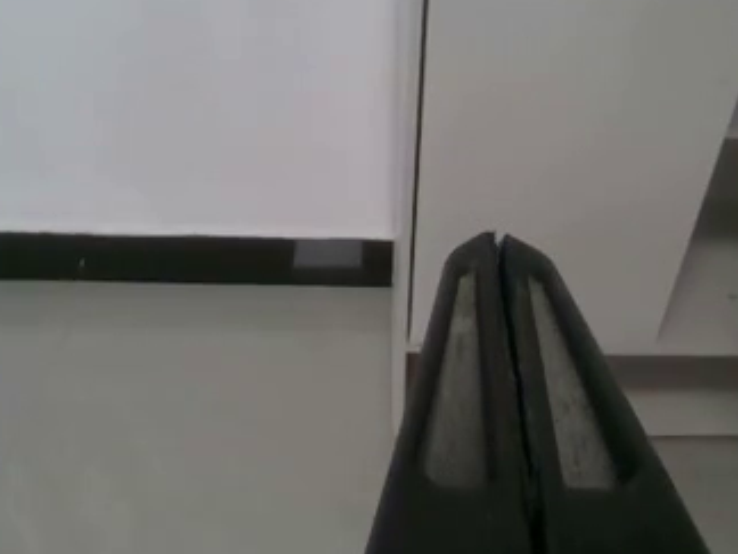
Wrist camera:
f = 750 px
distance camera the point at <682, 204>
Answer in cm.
48.2 cm
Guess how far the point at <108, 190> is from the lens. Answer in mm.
708 mm
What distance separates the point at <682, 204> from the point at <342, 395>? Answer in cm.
33.3 cm
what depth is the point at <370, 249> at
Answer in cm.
74.1 cm
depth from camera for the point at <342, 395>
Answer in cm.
66.4 cm
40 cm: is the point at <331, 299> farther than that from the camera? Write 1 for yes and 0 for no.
1
